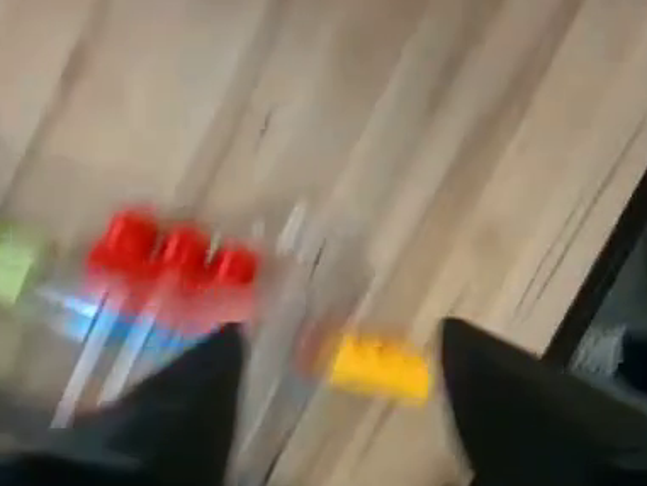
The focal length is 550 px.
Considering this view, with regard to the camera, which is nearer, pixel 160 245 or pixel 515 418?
pixel 515 418

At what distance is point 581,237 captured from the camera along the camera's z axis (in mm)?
381

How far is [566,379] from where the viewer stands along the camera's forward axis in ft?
0.25

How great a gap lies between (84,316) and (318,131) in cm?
18.3

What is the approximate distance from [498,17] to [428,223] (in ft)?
0.44

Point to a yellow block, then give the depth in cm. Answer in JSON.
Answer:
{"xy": [377, 369], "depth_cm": 34.6}

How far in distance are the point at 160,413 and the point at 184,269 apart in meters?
0.28

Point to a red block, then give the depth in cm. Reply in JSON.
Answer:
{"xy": [175, 257], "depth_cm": 33.2}

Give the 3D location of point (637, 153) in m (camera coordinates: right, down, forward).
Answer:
(0.211, -0.060, 0.379)

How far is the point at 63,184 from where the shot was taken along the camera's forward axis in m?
0.32

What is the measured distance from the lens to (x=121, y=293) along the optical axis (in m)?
0.33

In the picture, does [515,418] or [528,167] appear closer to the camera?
[515,418]

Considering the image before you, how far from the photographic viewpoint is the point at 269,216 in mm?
340

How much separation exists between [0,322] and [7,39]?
0.16m

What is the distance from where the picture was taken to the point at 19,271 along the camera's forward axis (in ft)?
1.02

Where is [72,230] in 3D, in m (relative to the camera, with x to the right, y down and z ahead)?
(-0.150, -0.008, 0.320)

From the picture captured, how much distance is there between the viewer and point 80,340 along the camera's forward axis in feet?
1.08

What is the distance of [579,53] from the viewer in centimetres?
36.1
